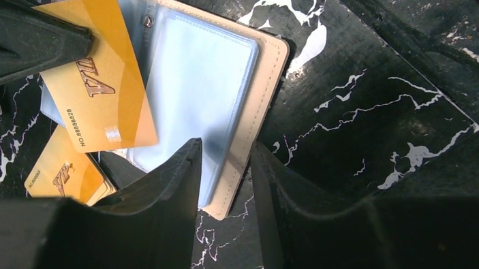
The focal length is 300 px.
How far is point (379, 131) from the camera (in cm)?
12.6
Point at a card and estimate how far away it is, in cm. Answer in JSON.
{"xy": [95, 86], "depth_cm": 16.0}
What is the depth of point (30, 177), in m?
0.24
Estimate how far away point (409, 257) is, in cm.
3.0
